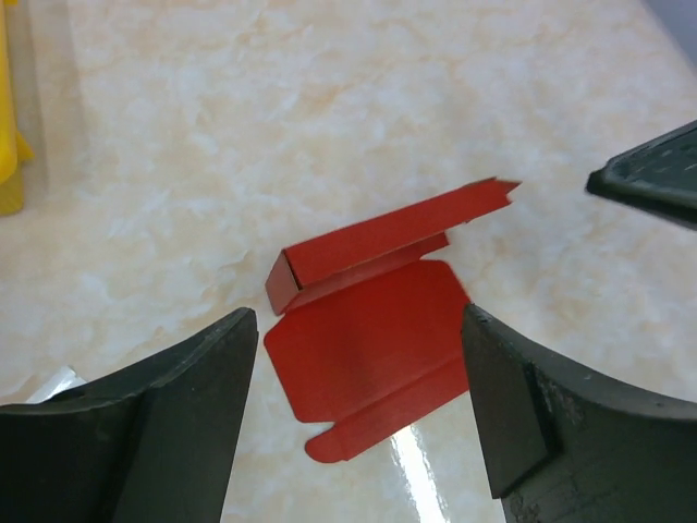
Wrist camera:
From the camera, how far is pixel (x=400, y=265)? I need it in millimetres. About 332 millimetres from the camera.
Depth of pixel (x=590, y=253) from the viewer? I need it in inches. Depth: 15 inches.
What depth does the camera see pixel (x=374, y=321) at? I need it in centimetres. The depth is 31 centimetres.
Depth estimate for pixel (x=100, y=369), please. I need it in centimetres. It's roughly 25 centimetres from the lens.
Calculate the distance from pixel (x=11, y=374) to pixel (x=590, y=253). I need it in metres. Roughly 0.44 metres.
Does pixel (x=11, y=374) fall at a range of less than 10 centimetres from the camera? no
